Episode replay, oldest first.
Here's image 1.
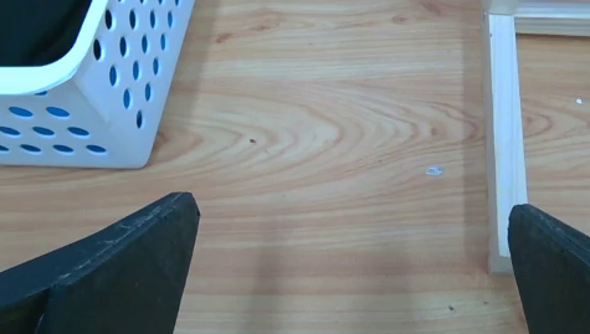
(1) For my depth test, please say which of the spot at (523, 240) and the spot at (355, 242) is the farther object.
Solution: spot at (355, 242)
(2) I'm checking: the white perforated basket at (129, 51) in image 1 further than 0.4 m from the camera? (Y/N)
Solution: N
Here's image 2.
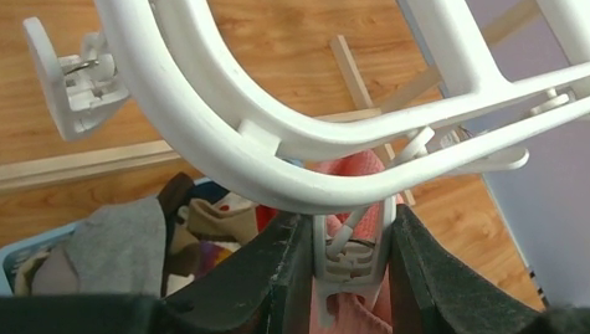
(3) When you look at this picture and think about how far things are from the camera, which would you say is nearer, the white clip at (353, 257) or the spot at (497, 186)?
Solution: white clip at (353, 257)
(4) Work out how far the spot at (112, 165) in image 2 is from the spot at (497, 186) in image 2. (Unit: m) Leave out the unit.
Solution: 0.657
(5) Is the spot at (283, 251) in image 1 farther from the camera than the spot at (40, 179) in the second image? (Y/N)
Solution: N
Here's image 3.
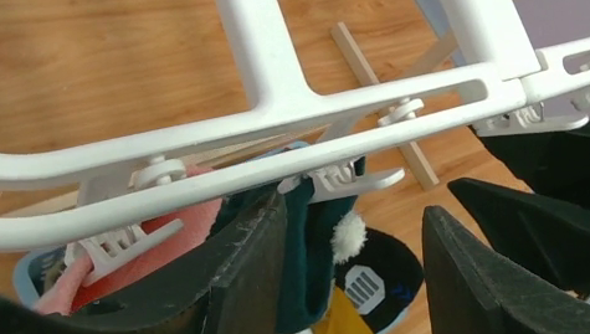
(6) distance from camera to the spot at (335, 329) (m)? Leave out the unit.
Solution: 0.463
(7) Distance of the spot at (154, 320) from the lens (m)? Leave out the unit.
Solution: 0.067
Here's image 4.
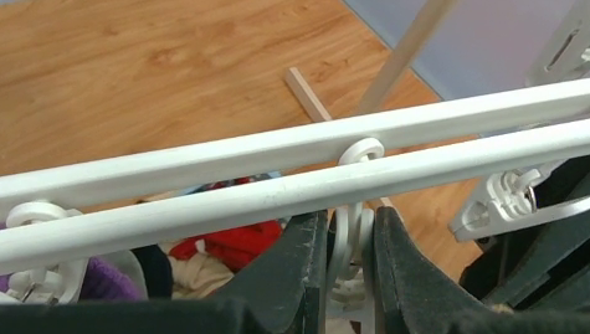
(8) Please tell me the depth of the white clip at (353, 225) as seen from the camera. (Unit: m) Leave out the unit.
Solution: 0.124
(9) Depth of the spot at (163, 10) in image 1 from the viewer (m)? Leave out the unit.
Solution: 0.260
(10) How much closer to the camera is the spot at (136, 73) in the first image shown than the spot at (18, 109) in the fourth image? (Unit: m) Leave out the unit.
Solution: 0.386
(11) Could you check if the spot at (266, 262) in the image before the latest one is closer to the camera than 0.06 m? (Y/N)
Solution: N
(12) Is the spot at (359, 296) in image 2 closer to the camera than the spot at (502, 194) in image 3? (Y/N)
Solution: Y
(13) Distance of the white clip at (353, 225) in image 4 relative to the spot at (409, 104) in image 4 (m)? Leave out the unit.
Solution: 0.752
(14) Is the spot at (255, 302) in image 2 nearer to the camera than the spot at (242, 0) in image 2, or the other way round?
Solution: spot at (255, 302) in image 2
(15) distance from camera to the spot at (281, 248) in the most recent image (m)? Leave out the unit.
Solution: 0.105
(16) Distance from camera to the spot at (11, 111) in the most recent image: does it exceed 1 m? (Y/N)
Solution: N
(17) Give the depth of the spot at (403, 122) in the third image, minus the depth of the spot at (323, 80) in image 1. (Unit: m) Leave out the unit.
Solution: -0.116
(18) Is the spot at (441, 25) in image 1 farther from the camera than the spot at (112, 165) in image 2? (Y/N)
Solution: N
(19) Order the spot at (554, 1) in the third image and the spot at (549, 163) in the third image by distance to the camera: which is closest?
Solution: spot at (549, 163) in the third image
